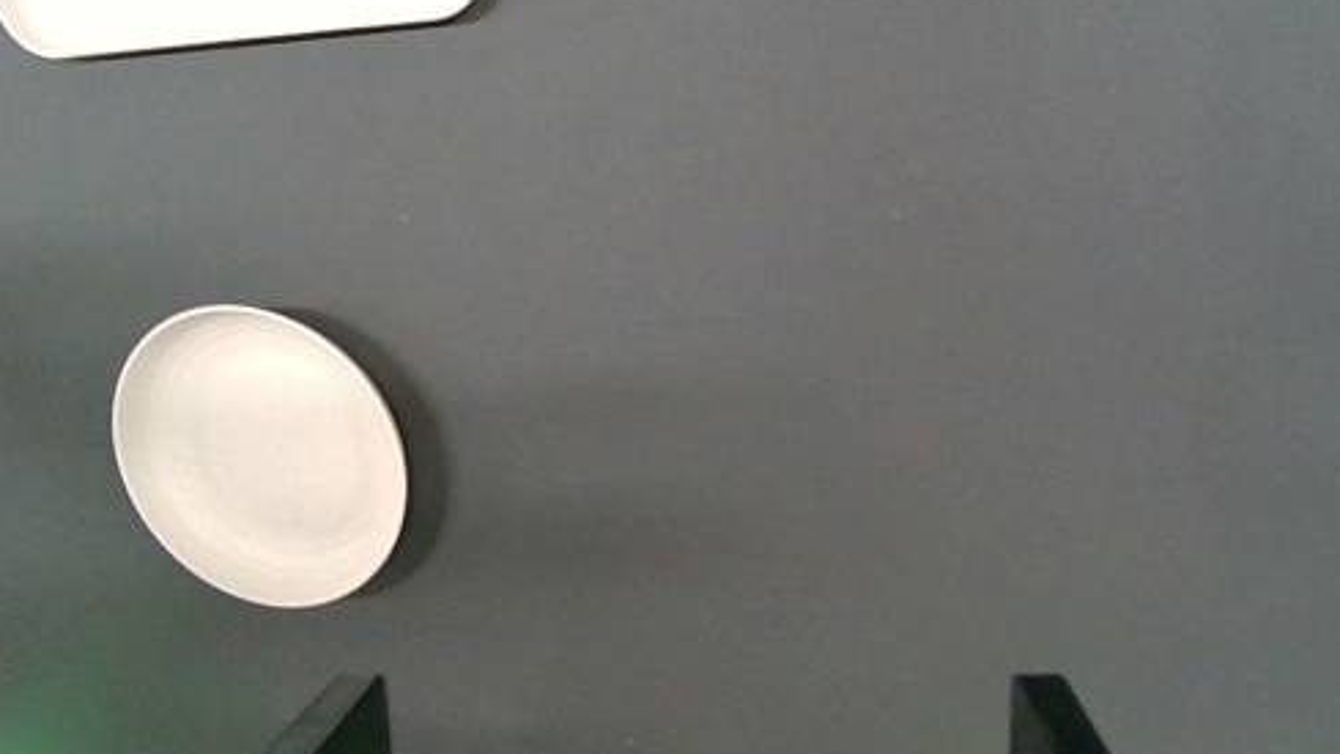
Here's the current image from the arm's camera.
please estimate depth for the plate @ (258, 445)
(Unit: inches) Estimated at 26.2 inches.
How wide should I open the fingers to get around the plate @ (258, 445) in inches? Close to 7.8 inches.
